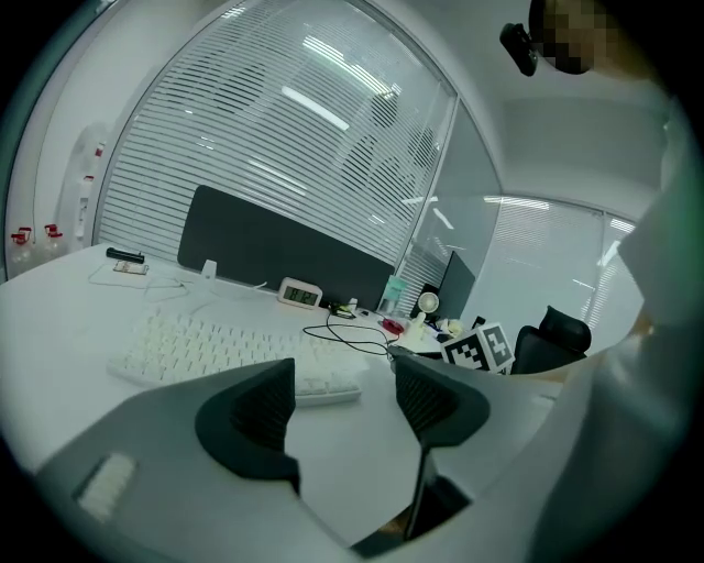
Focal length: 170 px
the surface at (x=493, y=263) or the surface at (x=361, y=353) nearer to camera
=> The surface at (x=361, y=353).
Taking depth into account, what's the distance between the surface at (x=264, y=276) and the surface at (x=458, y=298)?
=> About 1191 mm.
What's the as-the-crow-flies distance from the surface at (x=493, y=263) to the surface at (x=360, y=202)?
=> About 1742 mm.
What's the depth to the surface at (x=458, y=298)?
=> About 1061 mm.
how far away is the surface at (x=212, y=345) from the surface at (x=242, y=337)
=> About 51 mm.
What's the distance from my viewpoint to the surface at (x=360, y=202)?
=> About 657 mm.
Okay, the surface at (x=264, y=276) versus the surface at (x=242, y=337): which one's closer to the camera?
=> The surface at (x=242, y=337).
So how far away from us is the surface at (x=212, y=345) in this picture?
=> About 190 mm.
